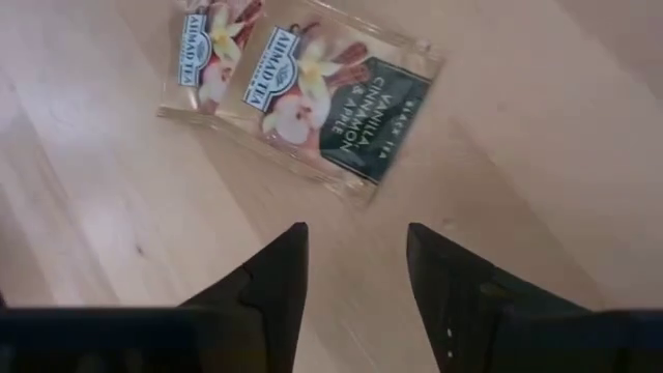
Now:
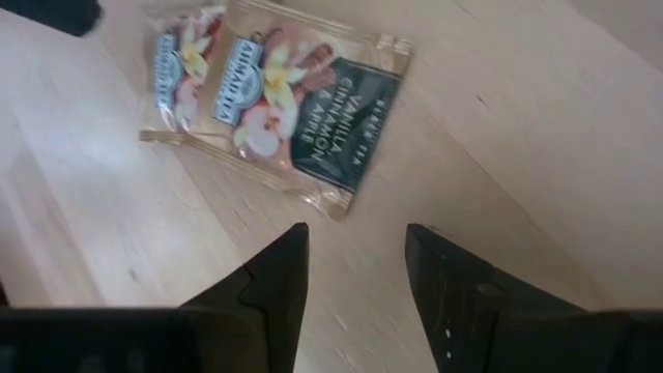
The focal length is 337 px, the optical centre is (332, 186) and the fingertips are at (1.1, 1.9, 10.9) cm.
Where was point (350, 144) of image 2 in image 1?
[378, 139]
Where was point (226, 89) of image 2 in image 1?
[259, 75]
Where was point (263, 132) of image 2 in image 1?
[294, 120]
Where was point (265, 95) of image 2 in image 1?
[299, 85]
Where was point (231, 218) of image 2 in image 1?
[251, 200]
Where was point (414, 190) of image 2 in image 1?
[435, 185]
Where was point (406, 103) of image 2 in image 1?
[433, 105]
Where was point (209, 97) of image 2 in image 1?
[242, 82]
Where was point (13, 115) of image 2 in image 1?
[9, 75]
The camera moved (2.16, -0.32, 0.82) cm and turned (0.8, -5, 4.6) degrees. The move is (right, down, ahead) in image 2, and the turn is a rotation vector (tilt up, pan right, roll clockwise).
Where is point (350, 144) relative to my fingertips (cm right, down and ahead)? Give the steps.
In image 1: (378, 139)
Lens distortion: small
With the camera's turn undone = (378, 139) rotated by (-0.8, 5, -4.6) degrees = (404, 138)
Disparity in x = 404 − 350 = 54 px
Pixels from centre = 404 − 332 = 72 px
Depth = (focal length × move right − pixels from centre × move ahead) ÷ disparity = (337 × 2.16 − 72 × 0.82) ÷ 54 = (727.92 − 59.04) ÷ 54 = 668.88 ÷ 54 = 12.4 cm
Right of the camera = (x − centre x) × depth ÷ focal length = (350 − 332) × 12.4 ÷ 337 = 0.7 cm
Down from the camera = (y − centre y) × depth ÷ focal length = (144 − 186) × 12.4 ÷ 337 = -1.5 cm
From the fingertips = (right, down, depth) − fingertips = (0.7, -1.5, 12.4) − (1.1, 1.9, 10.9) = (-0.4, -3.4, 1.5) cm
Between the fingers? no
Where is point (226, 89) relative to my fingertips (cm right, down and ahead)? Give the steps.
In image 1: (259, 75)
Lens distortion: small
With the camera's turn undone = (259, 75) rotated by (-0.8, 5, -4.6) degrees = (281, 87)
Disparity in x = 281 − 226 = 55 px
Pixels from centre = 281 − 332 = -51 px
Depth = (focal length × move right − pixels from centre × move ahead) ÷ disparity = (337 × 2.16 − (-51) × 0.82) ÷ 55 = (727.92 − (-41.82)) ÷ 55 = 769.74 ÷ 55 = 14.0 cm
Right of the camera = (x − centre x) × depth ÷ focal length = (226 − 332) × 14.0 ÷ 337 = -4.4 cm
Down from the camera = (y − centre y) × depth ÷ focal length = (89 − 186) × 14.0 ÷ 337 = -4.0 cm
From the fingertips = (right, down, depth) − fingertips = (-4.4, -4.0, 14.0) − (1.1, 1.9, 10.9) = (-5.5, -5.9, 3.1) cm
Between the fingers? no
